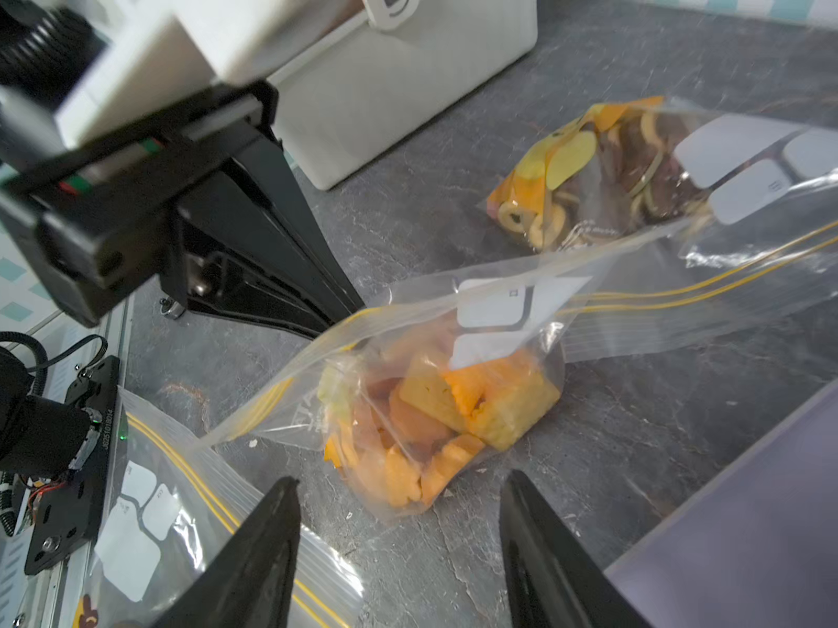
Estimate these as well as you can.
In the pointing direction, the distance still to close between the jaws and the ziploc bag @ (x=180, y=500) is 2.6 in.
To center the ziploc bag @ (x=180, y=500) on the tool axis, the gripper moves 4.7 in to the left and 3.5 in down.
